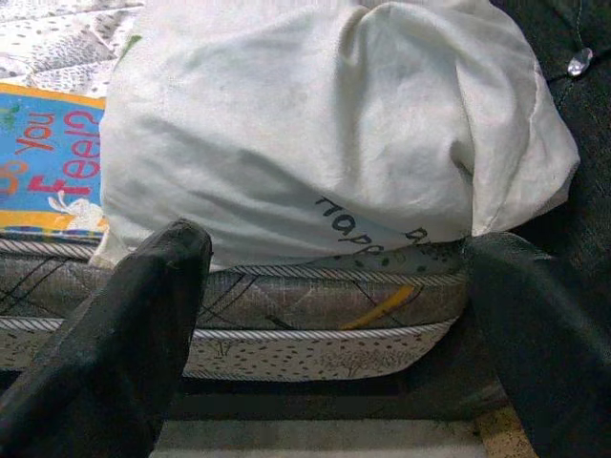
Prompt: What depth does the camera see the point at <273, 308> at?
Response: 0.327 meters

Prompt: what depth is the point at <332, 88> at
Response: 0.229 meters

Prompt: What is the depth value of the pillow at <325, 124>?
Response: 0.229 meters

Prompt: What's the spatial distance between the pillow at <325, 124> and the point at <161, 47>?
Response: 0.128 meters

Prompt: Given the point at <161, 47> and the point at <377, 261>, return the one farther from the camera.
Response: the point at <377, 261>

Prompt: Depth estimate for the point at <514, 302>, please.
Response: 0.079 meters

